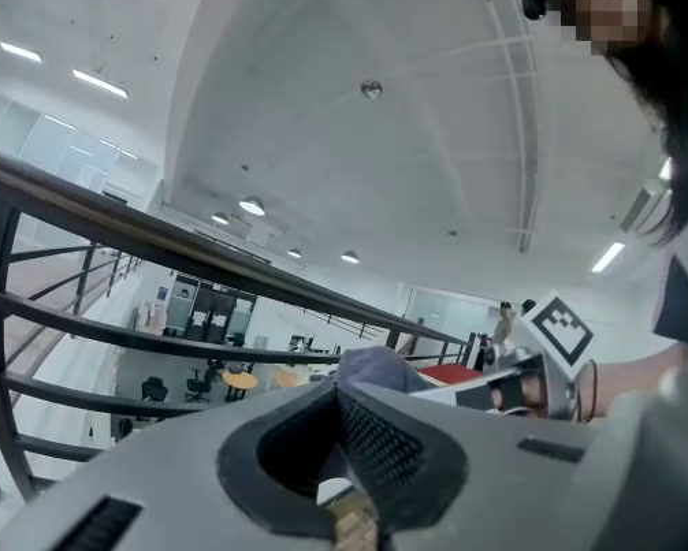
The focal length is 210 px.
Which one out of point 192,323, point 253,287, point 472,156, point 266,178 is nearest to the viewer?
point 253,287

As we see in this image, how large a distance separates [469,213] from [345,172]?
2688 mm

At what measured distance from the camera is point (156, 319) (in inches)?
222.49

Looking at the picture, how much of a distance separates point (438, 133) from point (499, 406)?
335.5 cm

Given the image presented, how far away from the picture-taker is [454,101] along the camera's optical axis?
1.92 m

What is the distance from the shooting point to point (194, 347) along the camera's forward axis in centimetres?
41.9

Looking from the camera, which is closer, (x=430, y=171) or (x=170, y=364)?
(x=430, y=171)

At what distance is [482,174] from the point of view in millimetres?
2850

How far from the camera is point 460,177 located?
308.6 centimetres

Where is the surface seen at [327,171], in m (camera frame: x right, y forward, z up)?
(-0.320, 3.957, 2.127)

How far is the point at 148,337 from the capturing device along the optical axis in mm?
343

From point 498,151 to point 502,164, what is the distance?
11.16 inches

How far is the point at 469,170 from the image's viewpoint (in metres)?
2.88

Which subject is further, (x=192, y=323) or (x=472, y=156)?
(x=192, y=323)

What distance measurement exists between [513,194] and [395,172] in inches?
84.27

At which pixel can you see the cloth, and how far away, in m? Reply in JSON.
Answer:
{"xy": [371, 367], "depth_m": 0.161}

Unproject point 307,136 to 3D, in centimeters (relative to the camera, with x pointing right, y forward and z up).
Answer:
(-61.5, 315.5, 242.0)

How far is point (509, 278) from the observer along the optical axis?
14.623ft
